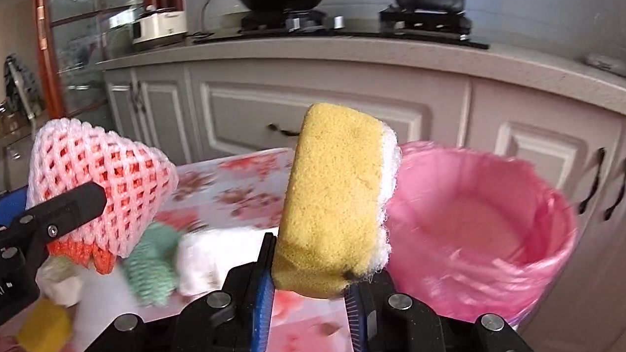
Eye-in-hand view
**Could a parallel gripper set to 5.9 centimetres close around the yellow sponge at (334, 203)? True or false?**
True.

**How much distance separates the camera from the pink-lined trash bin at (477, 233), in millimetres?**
389 millimetres.

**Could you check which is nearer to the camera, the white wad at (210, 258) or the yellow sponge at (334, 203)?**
The yellow sponge.

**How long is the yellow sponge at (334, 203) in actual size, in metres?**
0.067 metres.

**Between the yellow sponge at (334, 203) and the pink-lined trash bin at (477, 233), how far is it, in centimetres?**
39.0 centimetres.

